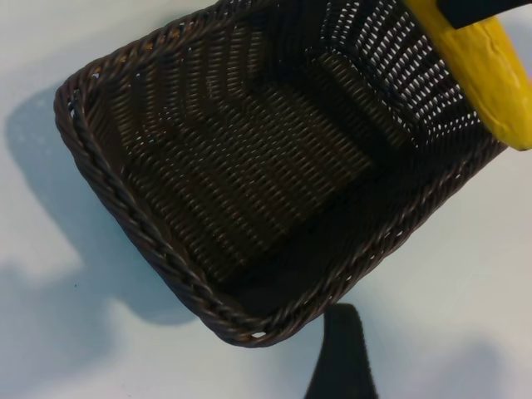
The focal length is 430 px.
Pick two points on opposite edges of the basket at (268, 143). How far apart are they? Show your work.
Real span ≈ 14.3 cm
Edge pixels: (188, 16), (374, 267)
Span in the image = √((374 - 188)² + (267 - 16)²) = 312 px
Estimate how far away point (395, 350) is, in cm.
24.1
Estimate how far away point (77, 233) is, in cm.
22.9
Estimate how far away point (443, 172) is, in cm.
21.1
